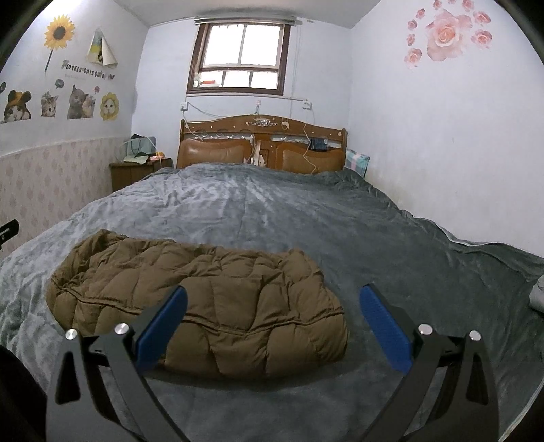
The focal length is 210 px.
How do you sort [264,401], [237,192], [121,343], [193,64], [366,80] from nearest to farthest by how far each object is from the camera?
1. [121,343]
2. [264,401]
3. [237,192]
4. [366,80]
5. [193,64]

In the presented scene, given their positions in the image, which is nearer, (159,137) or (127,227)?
(127,227)

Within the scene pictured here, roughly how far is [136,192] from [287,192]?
3.056 feet

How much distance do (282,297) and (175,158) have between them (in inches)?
89.21

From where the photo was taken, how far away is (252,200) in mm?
1088

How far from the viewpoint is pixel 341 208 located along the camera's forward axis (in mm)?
1073

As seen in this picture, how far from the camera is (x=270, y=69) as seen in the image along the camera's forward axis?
1868mm

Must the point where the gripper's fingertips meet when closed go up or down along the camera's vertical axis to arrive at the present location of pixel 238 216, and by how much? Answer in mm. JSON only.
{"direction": "up", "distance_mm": 64}

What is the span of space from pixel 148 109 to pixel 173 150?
65.1 centimetres

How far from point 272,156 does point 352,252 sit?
1.589 m

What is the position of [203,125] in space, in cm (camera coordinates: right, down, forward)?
(-73.4, -104.2, 196.9)

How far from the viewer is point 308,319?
0.257 meters

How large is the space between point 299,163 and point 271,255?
1.708m

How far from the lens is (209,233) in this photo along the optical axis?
0.677 meters

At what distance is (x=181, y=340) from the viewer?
202mm

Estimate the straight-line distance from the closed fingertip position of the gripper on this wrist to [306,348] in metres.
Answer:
0.155

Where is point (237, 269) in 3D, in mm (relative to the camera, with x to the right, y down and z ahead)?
(-57, 75, 336)

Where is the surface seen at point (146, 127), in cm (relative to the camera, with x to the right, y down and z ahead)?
(-147.8, -112.7, 193.4)

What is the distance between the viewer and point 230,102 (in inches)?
75.87

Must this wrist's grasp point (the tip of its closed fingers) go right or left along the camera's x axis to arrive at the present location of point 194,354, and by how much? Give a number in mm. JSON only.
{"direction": "left", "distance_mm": 93}

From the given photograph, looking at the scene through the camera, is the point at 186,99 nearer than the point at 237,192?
No

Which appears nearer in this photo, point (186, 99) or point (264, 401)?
point (264, 401)

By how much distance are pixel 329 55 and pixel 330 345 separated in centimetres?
261.4

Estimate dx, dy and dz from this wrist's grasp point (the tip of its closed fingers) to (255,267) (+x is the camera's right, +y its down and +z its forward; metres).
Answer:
(-0.029, 0.038, 0.217)

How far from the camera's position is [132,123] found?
1.895 metres

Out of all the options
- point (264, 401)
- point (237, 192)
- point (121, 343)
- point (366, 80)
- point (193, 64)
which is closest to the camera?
point (121, 343)

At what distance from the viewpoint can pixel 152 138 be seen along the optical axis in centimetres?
198.7
